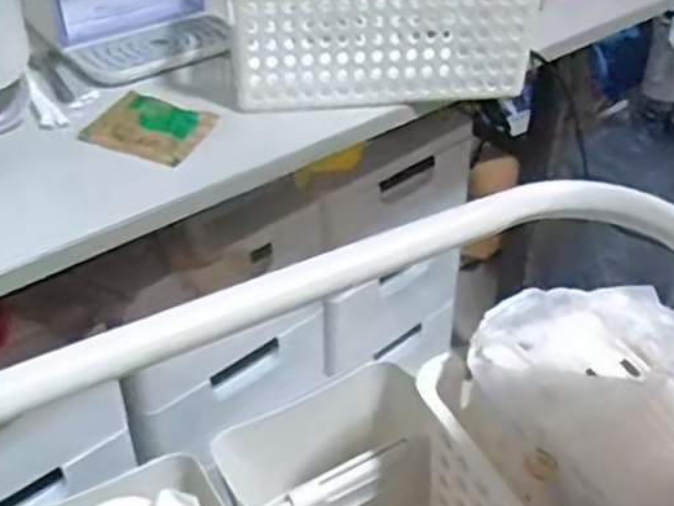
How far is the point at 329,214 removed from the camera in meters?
1.02

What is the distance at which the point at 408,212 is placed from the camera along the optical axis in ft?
3.62

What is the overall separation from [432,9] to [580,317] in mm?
368

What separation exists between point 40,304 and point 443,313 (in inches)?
25.90

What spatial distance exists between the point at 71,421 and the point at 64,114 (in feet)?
1.27

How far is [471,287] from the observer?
5.241 feet

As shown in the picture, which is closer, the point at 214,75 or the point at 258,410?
the point at 214,75

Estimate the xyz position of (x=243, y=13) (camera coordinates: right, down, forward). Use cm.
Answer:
(-7.2, -18.4, 62.8)

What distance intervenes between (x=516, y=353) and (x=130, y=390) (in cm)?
68.1

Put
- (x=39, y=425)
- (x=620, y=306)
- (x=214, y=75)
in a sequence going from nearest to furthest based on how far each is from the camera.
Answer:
(x=620, y=306), (x=214, y=75), (x=39, y=425)

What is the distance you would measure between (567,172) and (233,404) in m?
0.72

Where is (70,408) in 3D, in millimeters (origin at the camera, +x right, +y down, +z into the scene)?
(-295, 172, 917)

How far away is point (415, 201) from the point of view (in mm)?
1104

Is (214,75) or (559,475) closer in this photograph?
(559,475)

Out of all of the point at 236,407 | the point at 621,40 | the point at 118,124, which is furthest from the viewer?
the point at 621,40

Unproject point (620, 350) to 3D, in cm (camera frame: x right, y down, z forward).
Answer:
(12.1, 4.1, 35.1)

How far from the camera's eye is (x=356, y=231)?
41.31 inches

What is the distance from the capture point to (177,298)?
2.945 ft

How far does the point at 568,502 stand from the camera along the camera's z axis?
32.7cm

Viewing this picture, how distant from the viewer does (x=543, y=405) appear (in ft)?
1.08

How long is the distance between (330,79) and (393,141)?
38.3 centimetres

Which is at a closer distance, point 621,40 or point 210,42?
point 210,42

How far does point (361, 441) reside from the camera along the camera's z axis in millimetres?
488
